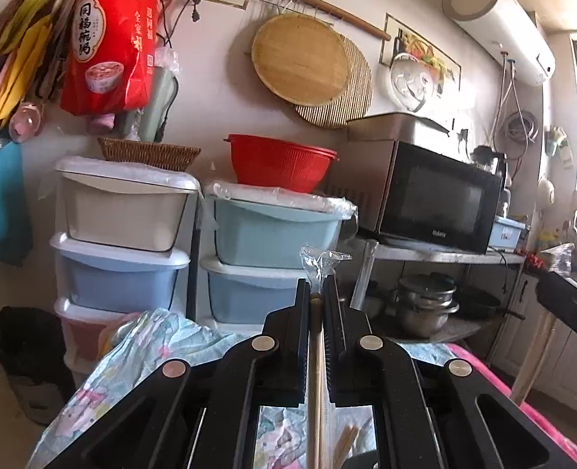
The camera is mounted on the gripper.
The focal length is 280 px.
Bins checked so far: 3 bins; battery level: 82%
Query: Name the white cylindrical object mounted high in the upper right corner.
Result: A water heater
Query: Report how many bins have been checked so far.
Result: 3 bins
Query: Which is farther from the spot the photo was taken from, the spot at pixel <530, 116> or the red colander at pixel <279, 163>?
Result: spot at pixel <530, 116>
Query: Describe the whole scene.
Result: This is a cluttered kitchen or storage area with stacked plastic bins, a red basket-like bowl, a microwave and pots on shelves. Round wooden boards and bags hang on the wall, and a white cylindrical tank is mounted at the upper right. Black gripper parts and a floral cloth fill the foreground.
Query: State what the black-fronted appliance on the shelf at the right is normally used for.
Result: It is normally used for heating or cooking food quickly.
